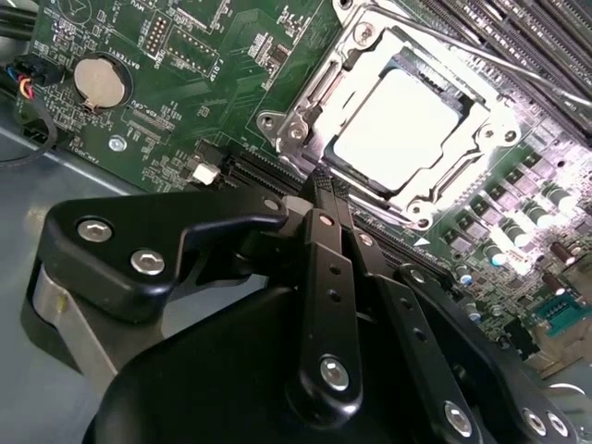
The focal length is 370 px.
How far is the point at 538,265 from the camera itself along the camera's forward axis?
20.4 cm

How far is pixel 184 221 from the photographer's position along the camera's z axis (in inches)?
3.46

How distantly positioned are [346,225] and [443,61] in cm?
8.0

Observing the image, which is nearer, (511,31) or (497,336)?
(511,31)

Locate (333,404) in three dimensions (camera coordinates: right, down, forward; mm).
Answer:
(6, 29, 58)

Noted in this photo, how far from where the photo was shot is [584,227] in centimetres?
18.9

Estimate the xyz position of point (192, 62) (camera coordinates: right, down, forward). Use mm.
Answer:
(-41, -64, 149)

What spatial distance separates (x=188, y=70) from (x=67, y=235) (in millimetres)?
104

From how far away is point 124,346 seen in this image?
0.217ft

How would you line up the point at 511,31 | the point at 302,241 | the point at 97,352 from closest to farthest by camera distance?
the point at 97,352, the point at 302,241, the point at 511,31

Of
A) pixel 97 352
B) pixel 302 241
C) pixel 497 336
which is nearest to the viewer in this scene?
pixel 97 352

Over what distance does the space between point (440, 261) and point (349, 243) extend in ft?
0.34

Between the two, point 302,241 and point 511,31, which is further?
point 511,31

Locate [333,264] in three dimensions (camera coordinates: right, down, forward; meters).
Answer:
(0.010, 0.011, 0.095)

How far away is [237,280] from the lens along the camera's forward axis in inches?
4.35

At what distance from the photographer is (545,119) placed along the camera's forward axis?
16.0 centimetres

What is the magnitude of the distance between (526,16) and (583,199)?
98 mm

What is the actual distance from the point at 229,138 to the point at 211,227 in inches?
3.27

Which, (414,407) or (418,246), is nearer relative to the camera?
(414,407)

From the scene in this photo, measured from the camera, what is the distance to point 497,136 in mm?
160

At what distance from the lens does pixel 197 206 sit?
0.10 meters

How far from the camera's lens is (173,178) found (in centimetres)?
17.6

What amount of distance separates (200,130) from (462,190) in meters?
0.13
